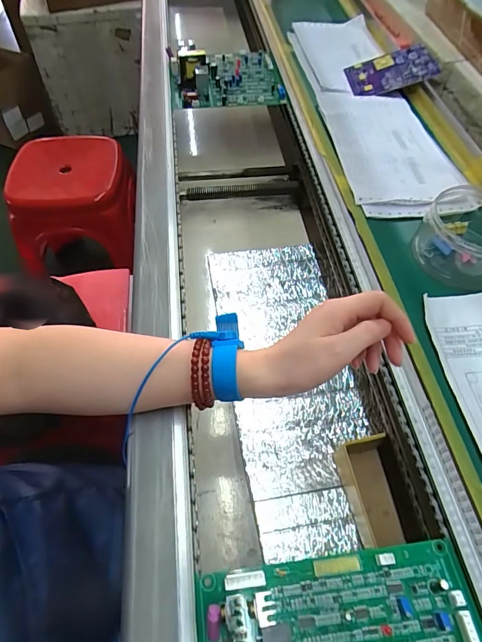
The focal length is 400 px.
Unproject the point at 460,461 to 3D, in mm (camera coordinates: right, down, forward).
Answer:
(166, 106, 315)

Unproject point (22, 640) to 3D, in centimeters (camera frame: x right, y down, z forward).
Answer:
(-16.3, 23.7, 30.3)

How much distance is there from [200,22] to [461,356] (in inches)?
51.19

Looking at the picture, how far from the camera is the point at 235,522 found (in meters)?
0.40

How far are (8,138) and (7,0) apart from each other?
86.7 centimetres

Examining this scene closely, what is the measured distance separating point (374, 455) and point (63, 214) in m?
0.88

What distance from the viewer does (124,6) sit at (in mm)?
1519

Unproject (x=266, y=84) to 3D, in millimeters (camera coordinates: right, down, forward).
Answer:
(42, -403, 663)

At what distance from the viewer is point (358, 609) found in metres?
0.28

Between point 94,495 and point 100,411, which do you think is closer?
point 100,411

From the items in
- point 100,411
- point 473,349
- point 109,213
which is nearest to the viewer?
point 100,411

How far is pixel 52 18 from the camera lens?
4.760ft

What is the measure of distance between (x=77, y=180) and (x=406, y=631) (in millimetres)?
1071

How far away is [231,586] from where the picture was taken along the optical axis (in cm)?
28.0

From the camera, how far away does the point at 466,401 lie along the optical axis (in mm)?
345

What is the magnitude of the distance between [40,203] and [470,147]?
884mm

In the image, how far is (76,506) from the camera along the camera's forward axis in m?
0.41

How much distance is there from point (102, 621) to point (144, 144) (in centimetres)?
53.6

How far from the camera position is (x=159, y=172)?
0.51 meters

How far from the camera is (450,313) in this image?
15.46 inches

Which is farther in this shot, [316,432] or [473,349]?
[316,432]

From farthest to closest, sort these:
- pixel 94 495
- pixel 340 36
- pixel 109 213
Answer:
pixel 109 213
pixel 340 36
pixel 94 495
